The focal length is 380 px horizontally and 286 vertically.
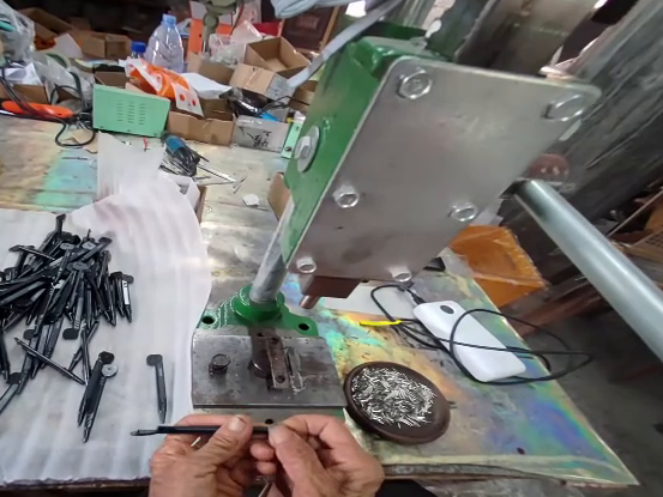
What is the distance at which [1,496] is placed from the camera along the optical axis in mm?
302

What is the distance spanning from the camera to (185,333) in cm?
40.4

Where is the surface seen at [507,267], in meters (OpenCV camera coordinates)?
(0.581, 0.103, 1.536)

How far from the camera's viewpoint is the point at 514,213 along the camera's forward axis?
5.663 ft

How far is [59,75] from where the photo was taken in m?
0.866

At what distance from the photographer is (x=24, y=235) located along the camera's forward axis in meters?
0.462

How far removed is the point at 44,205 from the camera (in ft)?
1.752

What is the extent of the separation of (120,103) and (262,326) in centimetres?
74.5

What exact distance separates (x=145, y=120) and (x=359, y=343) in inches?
31.30

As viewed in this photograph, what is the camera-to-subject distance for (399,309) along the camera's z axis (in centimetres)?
58.9

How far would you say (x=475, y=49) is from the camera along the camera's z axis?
151 millimetres

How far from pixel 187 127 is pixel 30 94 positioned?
0.371 meters

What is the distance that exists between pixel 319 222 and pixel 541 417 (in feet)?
1.624

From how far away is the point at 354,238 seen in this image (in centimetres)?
20.7

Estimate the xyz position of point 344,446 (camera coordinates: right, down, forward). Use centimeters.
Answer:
(1.0, 16.5, 22.5)

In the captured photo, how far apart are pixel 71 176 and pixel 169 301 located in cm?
42.7

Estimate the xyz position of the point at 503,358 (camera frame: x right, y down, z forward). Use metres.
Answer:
(0.209, 0.188, 0.529)
